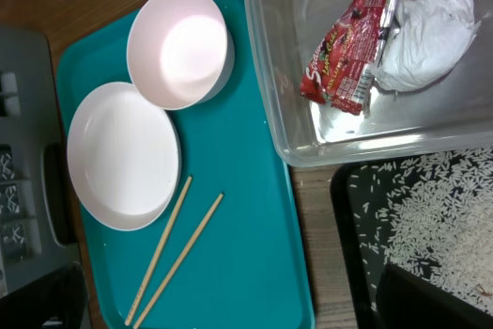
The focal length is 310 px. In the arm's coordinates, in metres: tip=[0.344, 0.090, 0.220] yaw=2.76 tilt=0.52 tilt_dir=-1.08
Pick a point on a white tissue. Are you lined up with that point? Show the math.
White tissue: at (425, 48)
Spot straight below the gripper: (323, 182)
Gap right in the picture ≈ 0.074 m
Gap up in the picture ≈ 0.111 m
Picture right, in the arm's axes = (cos(yaw), sin(yaw)) = (cos(2.76), sin(2.76)) = (-0.928, 0.372)
Picture up, in the arm's axes = (-sin(yaw), cos(yaw)) = (-0.372, -0.928)
Move = gap right · picture right + gap up · picture up = 0.074 · (-0.928, 0.372) + 0.111 · (-0.372, -0.928) = (-0.110, -0.075) m
Goal = tip + move = (0.344, 0.090) + (-0.110, -0.075) = (0.234, 0.015) m
Length of the move = √((-0.110)² + (-0.075)²) = 0.133 m
Lined up (within 0.02 m)? 0.133 ≥ 0.02, so no
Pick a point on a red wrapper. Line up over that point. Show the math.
Red wrapper: at (338, 78)
Spot straight below the gripper: (323, 182)
Gap right in the picture ≈ 0.012 m
Gap up in the picture ≈ 0.096 m
Picture right, in the arm's axes = (cos(yaw), sin(yaw)) = (cos(2.76), sin(2.76)) = (-0.928, 0.372)
Picture up, in the arm's axes = (-sin(yaw), cos(yaw)) = (-0.372, -0.928)
Move = gap right · picture right + gap up · picture up = 0.012 · (-0.928, 0.372) + 0.096 · (-0.372, -0.928) = (-0.047, -0.085) m
Goal = tip + move = (0.344, 0.090) + (-0.047, -0.085) = (0.297, 0.005) m
Length of the move = √((-0.047)² + (-0.085)²) = 0.097 m
Lined up already (within 0.02 m)? 0.097 ≥ 0.02, so no
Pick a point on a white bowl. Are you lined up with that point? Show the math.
White bowl: at (179, 47)
Spot straight below the gripper: (323, 182)
Gap right in the picture ≈ -0.160 m
Gap up in the picture ≈ 0.145 m
Picture right, in the arm's axes = (cos(yaw), sin(yaw)) = (cos(2.76), sin(2.76)) = (-0.928, 0.372)
Picture up, in the arm's axes = (-sin(yaw), cos(yaw)) = (-0.372, -0.928)
Move = gap right · picture right + gap up · picture up = -0.160 · (-0.928, 0.372) + 0.145 · (-0.372, -0.928) = (0.095, -0.194) m
Goal = tip + move = (0.344, 0.090) + (0.095, -0.194) = (0.439, -0.104) m
Length of the move = √(0.095² + (-0.194)²) = 0.216 m
Lined up (within 0.02 m)? 0.216 ≥ 0.02, so no
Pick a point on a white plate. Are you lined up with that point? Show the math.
White plate: at (123, 151)
Spot straight below the gripper: (323, 182)
Gap right in the picture ≈ -0.258 m
Gap up in the picture ≈ 0.023 m
Picture right, in the arm's axes = (cos(yaw), sin(yaw)) = (cos(2.76), sin(2.76)) = (-0.928, 0.372)
Picture up, in the arm's axes = (-sin(yaw), cos(yaw)) = (-0.372, -0.928)
Move = gap right · picture right + gap up · picture up = -0.258 · (-0.928, 0.372) + 0.023 · (-0.372, -0.928) = (0.231, -0.117) m
Goal = tip + move = (0.344, 0.090) + (0.231, -0.117) = (0.575, -0.027) m
Length of the move = √(0.231² + (-0.117)²) = 0.259 m
Lined up (within 0.02 m)? 0.259 ≥ 0.02, so no
